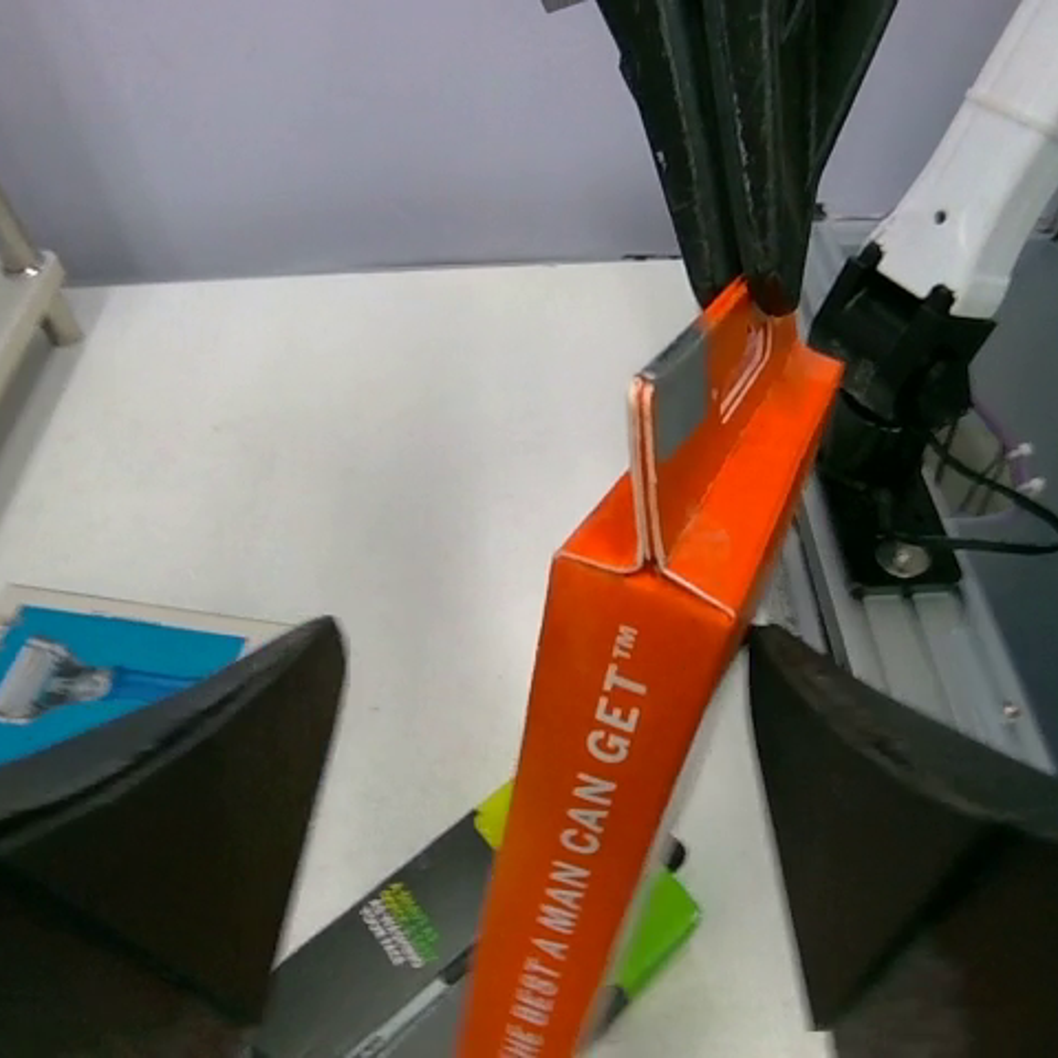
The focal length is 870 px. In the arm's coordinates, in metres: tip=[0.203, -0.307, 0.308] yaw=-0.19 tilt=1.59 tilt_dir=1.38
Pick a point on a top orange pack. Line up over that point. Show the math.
Top orange pack: at (660, 574)
Going straight down, the gripper lands at: (584, 1017)
Offset right in the image ≈ 0.017 m
Offset up in the image ≈ -0.017 m (measured parallel to the ground, though from here the point appears above the landing spot)
Image right, in the arm's axes = (cos(yaw), sin(yaw)) = (cos(-0.19), sin(-0.19)) = (0.982, -0.189)
Image up, in the arm's axes = (-sin(yaw), cos(yaw)) = (0.189, 0.982)
Move = offset right × image right + offset up × image up = 0.017 × (0.982, -0.189) + (-0.017) × (0.189, 0.982) = (0.013, -0.020) m
New position = tip + move = (0.203, -0.307) + (0.013, -0.020) = (0.216, -0.327) m
Distance to move = √(0.013² + (-0.020)²) = 0.024 m
Lined up to begin with (within 0.02 m)? 0.024 ≥ 0.02, so no
